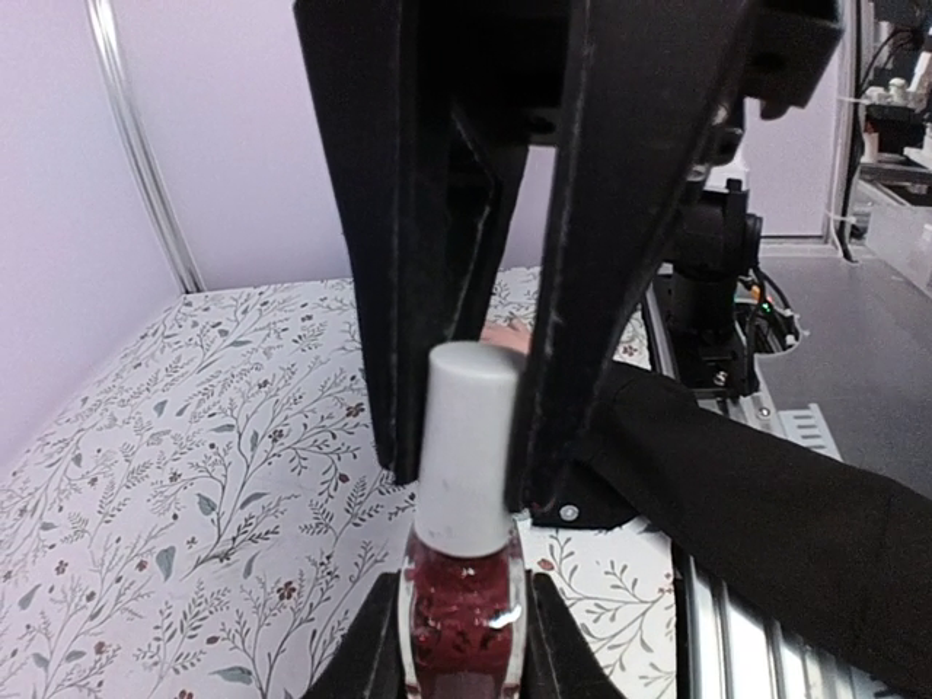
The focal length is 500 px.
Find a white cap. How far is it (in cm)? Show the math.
Location: (460, 517)
Edge pixels: (423, 445), (507, 453)
Size in pixels = √((507 - 423)² + (453 - 445)²) = 84 px
Real size ≈ 1.2 cm
Depth = focal length × real size / size in pixels = 500 × 1.2 / 84 = 7.1 cm
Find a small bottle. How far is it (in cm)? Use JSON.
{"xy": [460, 596], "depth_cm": 7.0}
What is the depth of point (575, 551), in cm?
28.0
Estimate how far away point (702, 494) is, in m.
0.252
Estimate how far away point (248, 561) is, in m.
0.307
